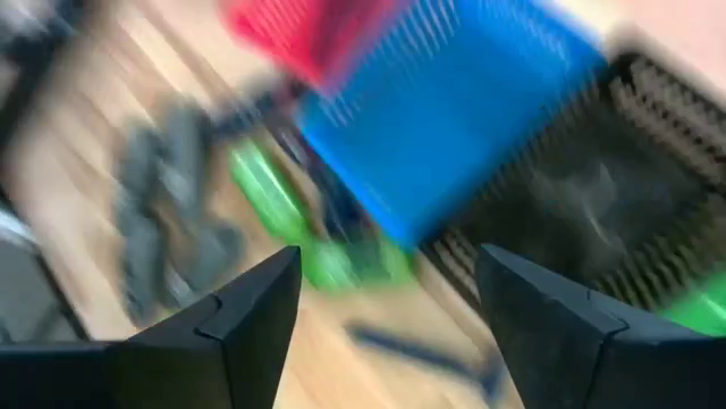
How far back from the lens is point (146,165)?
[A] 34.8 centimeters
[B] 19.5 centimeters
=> A
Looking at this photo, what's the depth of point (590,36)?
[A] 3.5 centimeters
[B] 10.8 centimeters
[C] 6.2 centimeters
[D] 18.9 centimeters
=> D
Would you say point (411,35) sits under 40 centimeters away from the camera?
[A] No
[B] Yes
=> B
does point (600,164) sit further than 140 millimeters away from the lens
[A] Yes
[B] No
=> A
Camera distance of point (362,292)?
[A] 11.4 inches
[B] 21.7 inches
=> A
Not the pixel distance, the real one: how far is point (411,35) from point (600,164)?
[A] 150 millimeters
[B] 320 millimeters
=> A
